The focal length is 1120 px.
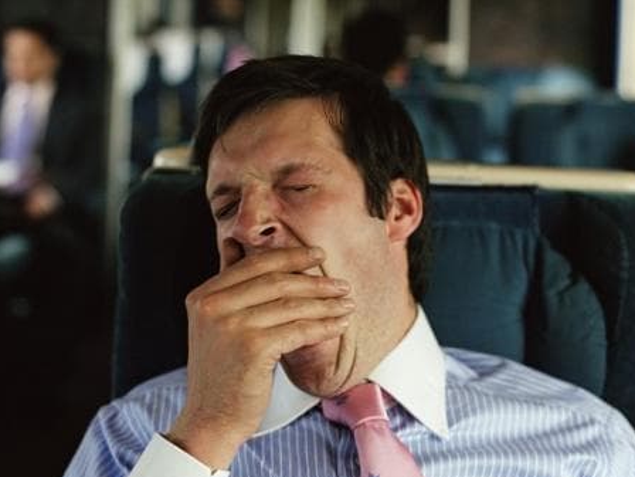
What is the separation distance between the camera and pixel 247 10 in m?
15.8

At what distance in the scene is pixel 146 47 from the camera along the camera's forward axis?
31.4 feet

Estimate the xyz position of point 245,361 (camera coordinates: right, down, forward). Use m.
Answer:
(-0.07, 0.12, 1.05)

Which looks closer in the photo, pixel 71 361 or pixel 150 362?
pixel 150 362

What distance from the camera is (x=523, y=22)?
26.5 feet

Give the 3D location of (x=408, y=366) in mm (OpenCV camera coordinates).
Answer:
(102, 144, 1257)

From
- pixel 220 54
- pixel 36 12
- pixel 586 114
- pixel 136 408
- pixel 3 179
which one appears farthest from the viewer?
pixel 220 54

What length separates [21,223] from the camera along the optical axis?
421cm

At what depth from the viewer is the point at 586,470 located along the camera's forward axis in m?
1.24

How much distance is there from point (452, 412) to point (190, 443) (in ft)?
1.12

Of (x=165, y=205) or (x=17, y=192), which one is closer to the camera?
(x=165, y=205)

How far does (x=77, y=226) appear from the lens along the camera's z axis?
4.36 m

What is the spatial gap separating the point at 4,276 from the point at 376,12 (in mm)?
1755

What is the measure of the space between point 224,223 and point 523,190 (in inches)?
19.0

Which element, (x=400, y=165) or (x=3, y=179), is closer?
(x=400, y=165)

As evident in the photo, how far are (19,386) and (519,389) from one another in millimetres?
2766

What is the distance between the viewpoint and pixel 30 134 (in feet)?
16.0

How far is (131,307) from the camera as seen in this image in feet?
4.78

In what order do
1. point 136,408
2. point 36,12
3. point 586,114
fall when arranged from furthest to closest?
point 36,12
point 586,114
point 136,408

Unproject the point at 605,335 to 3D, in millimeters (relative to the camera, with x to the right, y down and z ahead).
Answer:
(370, 125, 1450)

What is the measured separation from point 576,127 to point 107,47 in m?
2.95

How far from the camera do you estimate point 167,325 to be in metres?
1.45

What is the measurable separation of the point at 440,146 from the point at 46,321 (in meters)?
1.66
